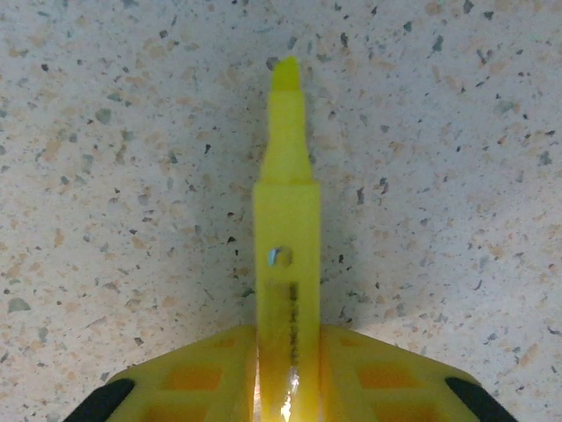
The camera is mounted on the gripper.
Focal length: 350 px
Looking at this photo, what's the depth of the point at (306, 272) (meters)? 0.080 meters
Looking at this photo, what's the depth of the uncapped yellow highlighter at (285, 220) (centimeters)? 7.7 centimeters
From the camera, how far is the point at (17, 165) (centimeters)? 8.2 centimeters
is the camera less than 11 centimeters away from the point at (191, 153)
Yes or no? yes
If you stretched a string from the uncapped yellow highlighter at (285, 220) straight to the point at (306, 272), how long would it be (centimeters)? 1.3 centimeters
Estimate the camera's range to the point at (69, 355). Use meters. 0.094 meters
